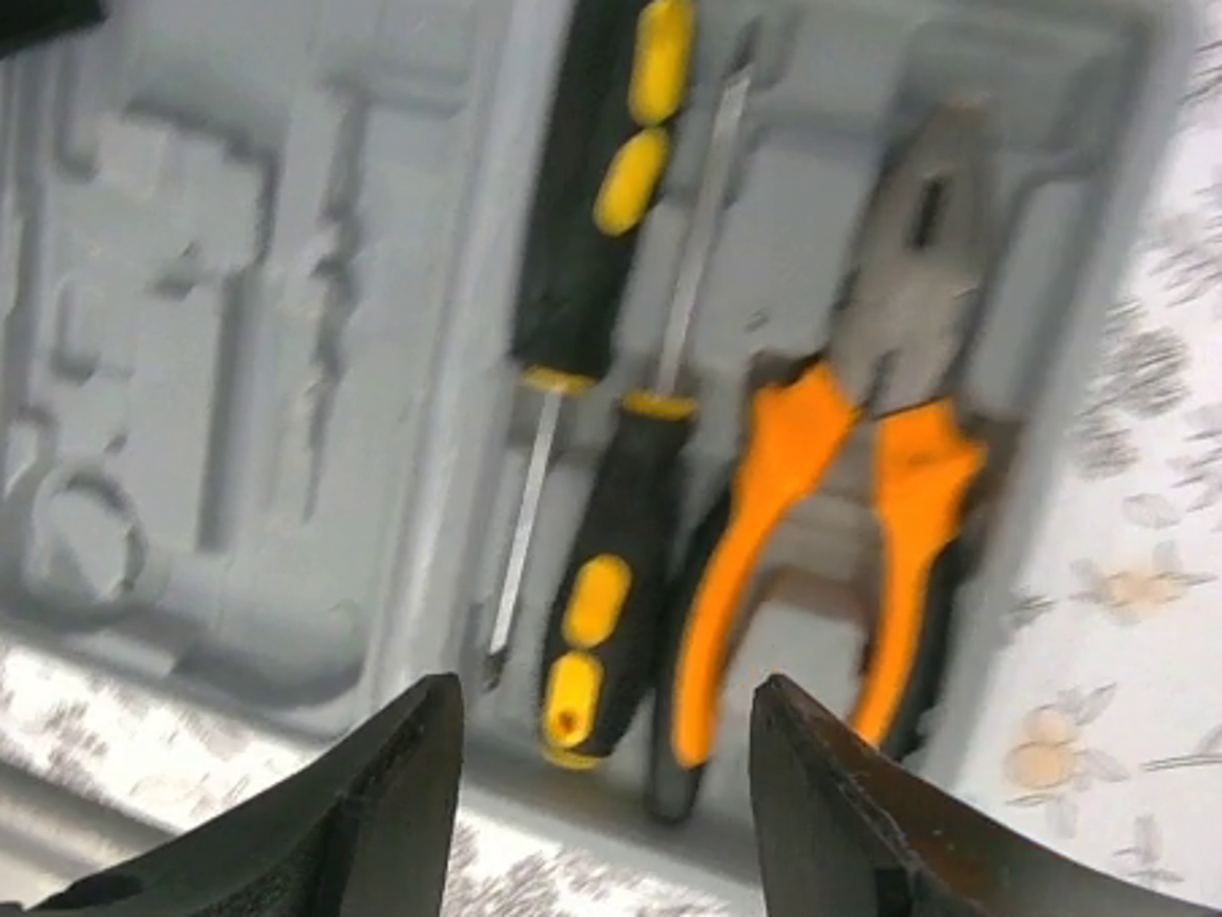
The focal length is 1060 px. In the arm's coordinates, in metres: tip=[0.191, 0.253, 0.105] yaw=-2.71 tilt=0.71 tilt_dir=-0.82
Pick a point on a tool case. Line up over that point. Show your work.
Tool case: at (225, 233)
Going straight down, the gripper lands at: (703, 586)
Gap right in the image ≈ -0.123 m
Gap up in the image ≈ 0.077 m
Image right, in the arm's axes = (cos(yaw), sin(yaw)) = (cos(-2.71), sin(-2.71)) = (-0.908, -0.418)
Image up, in the arm's axes = (-sin(yaw), cos(yaw)) = (0.418, -0.908)
Move = gap right × image right + gap up × image up = -0.123 × (-0.908, -0.418) + 0.077 × (0.418, -0.908) = (0.144, -0.019) m
Target = tip + move = (0.191, 0.253) + (0.144, -0.019) = (0.335, 0.234) m
Distance to move = √(0.144² + (-0.019)²) = 0.145 m
Already lined up (within 0.02 m)? 0.145 ≥ 0.02, so no
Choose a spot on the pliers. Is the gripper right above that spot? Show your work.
Pliers: at (883, 370)
Going straight down, the gripper lands at: (703, 586)
Gap right in the image ≈ 0.034 m
Gap up in the image ≈ 0.046 m
Image right, in the arm's axes = (cos(yaw), sin(yaw)) = (cos(-2.71), sin(-2.71)) = (-0.908, -0.418)
Image up, in the arm's axes = (-sin(yaw), cos(yaw)) = (0.418, -0.908)
Move = gap right × image right + gap up × image up = 0.034 × (-0.908, -0.418) + 0.046 × (0.418, -0.908) = (-0.012, -0.056) m
Target = tip + move = (0.191, 0.253) + (-0.012, -0.056) = (0.179, 0.197) m
Distance to move = √((-0.012)² + (-0.056)²) = 0.057 m
Lined up (within 0.02 m)? 0.057 ≥ 0.02, so no
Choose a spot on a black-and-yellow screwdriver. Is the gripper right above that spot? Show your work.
Black-and-yellow screwdriver: at (632, 31)
Going straight down, the gripper lands at: (703, 586)
Gap right in the image ≈ -0.015 m
Gap up in the image ≈ 0.109 m
Image right, in the arm's axes = (cos(yaw), sin(yaw)) = (cos(-2.71), sin(-2.71)) = (-0.908, -0.418)
Image up, in the arm's axes = (-sin(yaw), cos(yaw)) = (0.418, -0.908)
Move = gap right × image right + gap up × image up = -0.015 × (-0.908, -0.418) + 0.109 × (0.418, -0.908) = (0.059, -0.093) m
Target = tip + move = (0.191, 0.253) + (0.059, -0.093) = (0.250, 0.160) m
Distance to move = √(0.059² + (-0.093)²) = 0.110 m
Lined up (within 0.02 m)? 0.110 ≥ 0.02, so no
